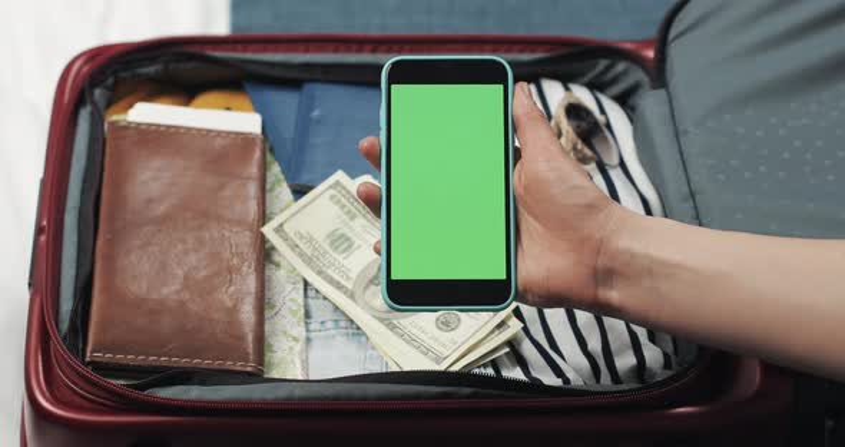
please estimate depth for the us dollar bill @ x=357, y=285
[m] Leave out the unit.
0.883
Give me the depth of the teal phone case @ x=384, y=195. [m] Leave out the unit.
0.789
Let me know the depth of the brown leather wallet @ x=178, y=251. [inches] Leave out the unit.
33.9
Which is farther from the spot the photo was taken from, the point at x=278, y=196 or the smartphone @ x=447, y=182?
point at x=278, y=196
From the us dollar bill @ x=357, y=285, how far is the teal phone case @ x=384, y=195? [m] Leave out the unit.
0.111
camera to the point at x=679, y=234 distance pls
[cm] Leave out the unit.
76.7
